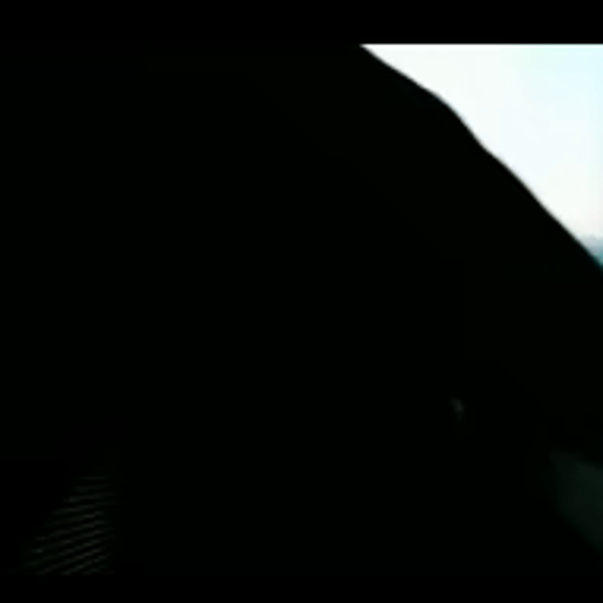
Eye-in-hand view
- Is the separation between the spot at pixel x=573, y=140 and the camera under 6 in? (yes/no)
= No
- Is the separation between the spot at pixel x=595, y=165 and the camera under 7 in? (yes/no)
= No
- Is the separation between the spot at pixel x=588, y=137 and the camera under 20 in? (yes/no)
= Yes
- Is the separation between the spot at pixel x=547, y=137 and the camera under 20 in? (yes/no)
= Yes
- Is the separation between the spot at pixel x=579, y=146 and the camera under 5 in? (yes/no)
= No
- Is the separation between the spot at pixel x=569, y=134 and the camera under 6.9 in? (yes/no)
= No
